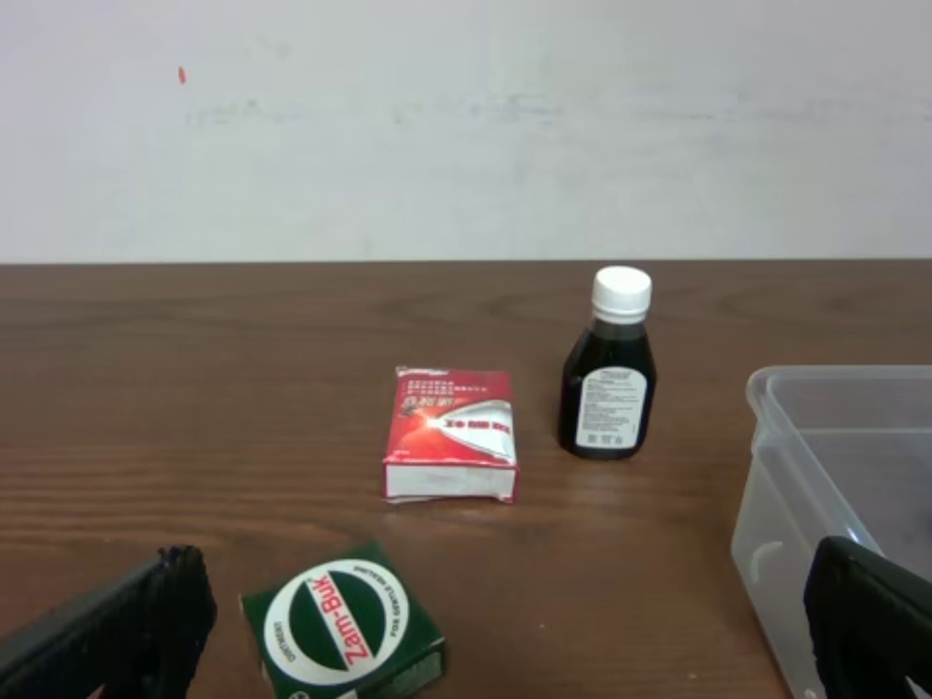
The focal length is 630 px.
Of the two objects the white cap at [620, 282] and the small dark bottle, which is shorter lengthwise in real life? white cap
Determine if the small dark bottle sits right or left of the container at [884, 439] in the picture. left
I need to know whether the red box at [453, 426] is narrow enough for fingers that open to 0.1 metres. Is it? Yes or no? Yes
in this photo, which way does the red box at [453, 426] have to slide to end up at the white cap at [620, 282]: right or left? right
